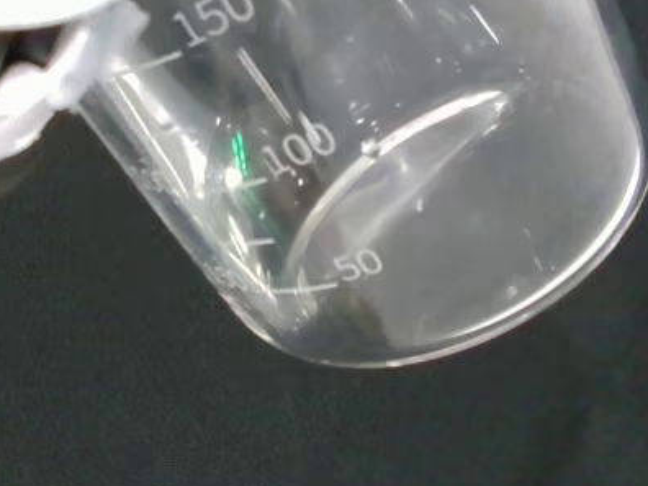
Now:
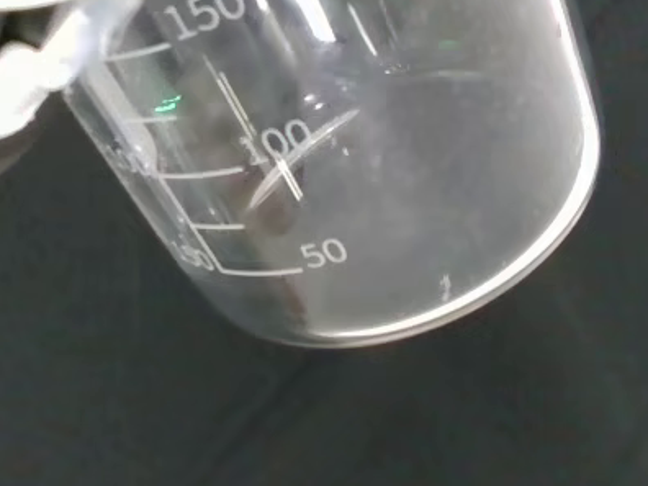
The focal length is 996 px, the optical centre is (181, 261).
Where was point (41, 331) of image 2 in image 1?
[210, 475]
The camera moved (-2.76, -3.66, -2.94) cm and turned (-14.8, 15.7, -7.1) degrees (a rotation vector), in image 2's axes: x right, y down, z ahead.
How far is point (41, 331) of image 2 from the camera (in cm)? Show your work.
Match in image 1: (210, 475)
Lens distortion: small
Corrected for the turn = (210, 475) rotated by (14.8, -15.7, 7.1) degrees = (-78, 201)
Shift in y = 201 - 331 = -130 px
Pixels from centre = 201 - 261 = -60 px
Depth = (focal length * move down - pixels from centre * move ahead) / shift = (996 * (-3.66) - (-60) * (-2.94)) / (-130) = (-3645.36 - 176.4) / (-130) = -3821.76 / (-130) = 29.4 cm
